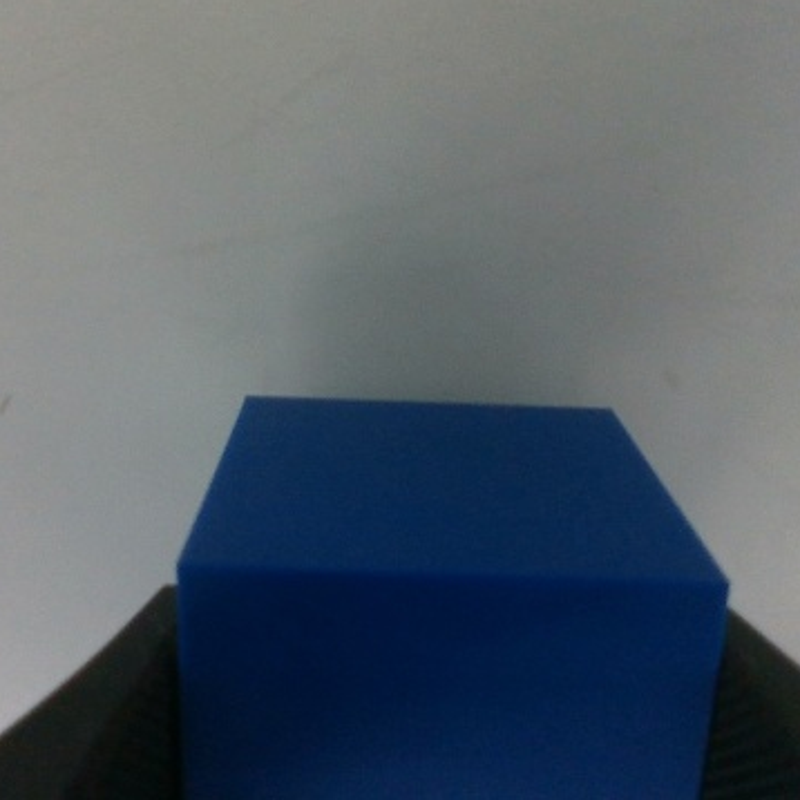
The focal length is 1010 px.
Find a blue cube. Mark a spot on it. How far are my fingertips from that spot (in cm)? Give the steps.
Where the fingertips would meet: pixel (420, 675), depth ~ 11.9 cm
Blue cube: pixel (454, 588), depth ~ 9.3 cm
Ahead = object depth - fingertip depth = 9.3 - 11.9 = -2.6 cm
Right of the fingertips ~ 0.2 cm
Down from the fingertips ~ -1.5 cm
Distance = sqrt(ahead**2 + right**2 + down**2) = sqrt((-2.6)**2 + 0.2**2 + (-1.5)**2) = 3.0 cm
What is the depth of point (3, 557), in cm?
16.5
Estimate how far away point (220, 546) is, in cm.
9.6
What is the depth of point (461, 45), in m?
0.14
